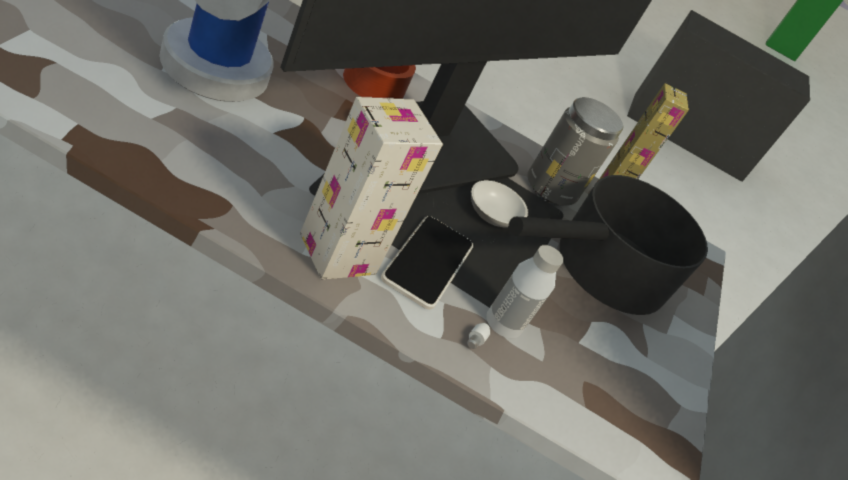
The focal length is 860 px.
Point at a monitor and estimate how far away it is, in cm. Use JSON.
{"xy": [461, 53], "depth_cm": 108.4}
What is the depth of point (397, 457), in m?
1.565
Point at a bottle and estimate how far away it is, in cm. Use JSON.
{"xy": [524, 293], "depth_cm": 94.5}
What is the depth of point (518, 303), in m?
0.955
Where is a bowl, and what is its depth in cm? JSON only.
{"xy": [497, 203], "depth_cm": 116.4}
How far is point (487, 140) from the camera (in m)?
1.258
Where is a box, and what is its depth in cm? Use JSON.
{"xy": [369, 186], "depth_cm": 85.7}
